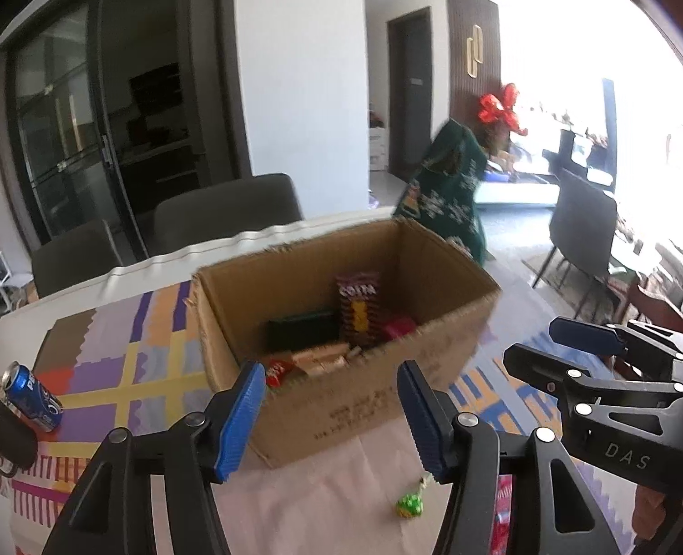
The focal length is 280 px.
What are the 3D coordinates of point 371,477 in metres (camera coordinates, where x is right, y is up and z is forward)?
(0.031, -0.189, 0.215)

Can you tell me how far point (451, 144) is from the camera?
37.0 centimetres

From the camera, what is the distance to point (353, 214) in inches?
26.85

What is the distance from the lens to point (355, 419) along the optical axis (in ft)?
0.704

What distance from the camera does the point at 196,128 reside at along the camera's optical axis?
47.44 inches

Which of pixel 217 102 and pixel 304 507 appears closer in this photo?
pixel 304 507

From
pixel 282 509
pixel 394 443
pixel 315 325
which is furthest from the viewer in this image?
pixel 315 325

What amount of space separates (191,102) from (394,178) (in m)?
2.628

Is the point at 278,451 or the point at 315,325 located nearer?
the point at 278,451

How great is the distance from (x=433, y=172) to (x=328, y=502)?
0.411 meters

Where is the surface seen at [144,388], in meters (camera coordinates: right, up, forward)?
(-0.265, -0.145, 0.285)

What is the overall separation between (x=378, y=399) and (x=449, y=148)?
362 mm

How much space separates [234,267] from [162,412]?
0.210 m

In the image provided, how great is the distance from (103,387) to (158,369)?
0.349 feet

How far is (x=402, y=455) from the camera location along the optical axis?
23.2 cm

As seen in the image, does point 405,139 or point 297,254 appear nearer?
point 297,254

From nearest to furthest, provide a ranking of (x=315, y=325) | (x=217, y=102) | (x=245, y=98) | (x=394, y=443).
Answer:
(x=394, y=443), (x=315, y=325), (x=245, y=98), (x=217, y=102)

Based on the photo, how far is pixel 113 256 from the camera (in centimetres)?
59.2

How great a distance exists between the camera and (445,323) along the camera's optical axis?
18.0cm

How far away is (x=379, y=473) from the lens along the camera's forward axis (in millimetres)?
218

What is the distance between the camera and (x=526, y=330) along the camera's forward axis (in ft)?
1.161

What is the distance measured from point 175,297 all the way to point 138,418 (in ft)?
0.781

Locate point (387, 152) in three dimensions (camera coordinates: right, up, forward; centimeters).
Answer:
(60.4, 163.3, 335.3)
